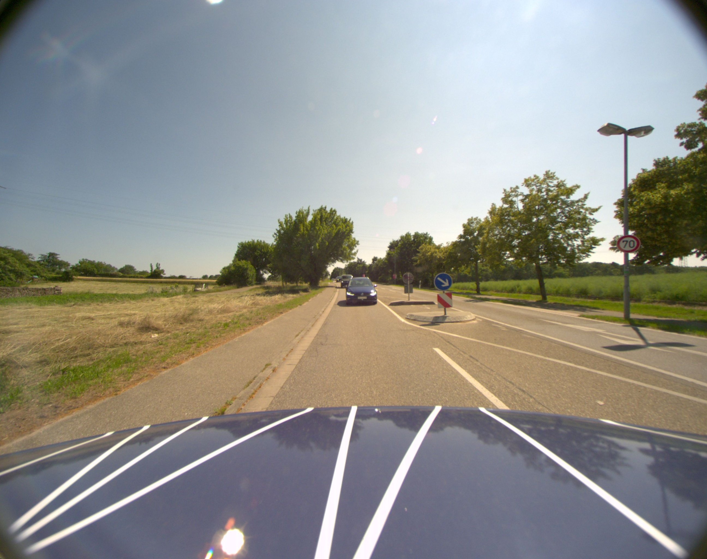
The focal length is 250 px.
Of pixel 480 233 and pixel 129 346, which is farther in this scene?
pixel 480 233

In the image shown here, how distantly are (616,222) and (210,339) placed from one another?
1455 centimetres

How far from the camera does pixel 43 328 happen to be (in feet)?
27.6

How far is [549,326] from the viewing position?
789 cm

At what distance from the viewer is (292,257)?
42.3 meters

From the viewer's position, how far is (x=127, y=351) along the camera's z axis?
5.14 meters

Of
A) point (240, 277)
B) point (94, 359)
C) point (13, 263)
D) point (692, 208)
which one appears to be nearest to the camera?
point (94, 359)

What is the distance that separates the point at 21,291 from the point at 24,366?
4887cm

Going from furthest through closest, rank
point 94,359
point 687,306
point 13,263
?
1. point 13,263
2. point 687,306
3. point 94,359

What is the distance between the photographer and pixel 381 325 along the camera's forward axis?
869 centimetres

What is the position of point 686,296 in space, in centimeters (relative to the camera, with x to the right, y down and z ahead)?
(1973, 84, 1475)

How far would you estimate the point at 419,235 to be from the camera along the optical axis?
47.9 meters

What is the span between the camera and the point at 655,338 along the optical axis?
243 inches

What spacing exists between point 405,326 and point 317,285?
3494cm

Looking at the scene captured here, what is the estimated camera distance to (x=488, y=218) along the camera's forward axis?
17010mm

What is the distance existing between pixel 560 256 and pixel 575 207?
12.1 feet

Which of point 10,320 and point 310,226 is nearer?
point 10,320

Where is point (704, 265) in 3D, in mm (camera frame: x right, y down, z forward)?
(11576, -547, 8226)

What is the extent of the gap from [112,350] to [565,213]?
2212 centimetres

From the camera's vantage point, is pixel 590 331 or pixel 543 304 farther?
pixel 543 304

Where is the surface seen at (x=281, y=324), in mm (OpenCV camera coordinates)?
(-2608, 1492, 8883)

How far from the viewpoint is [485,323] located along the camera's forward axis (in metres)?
8.49

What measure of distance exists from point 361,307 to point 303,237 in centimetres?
2594
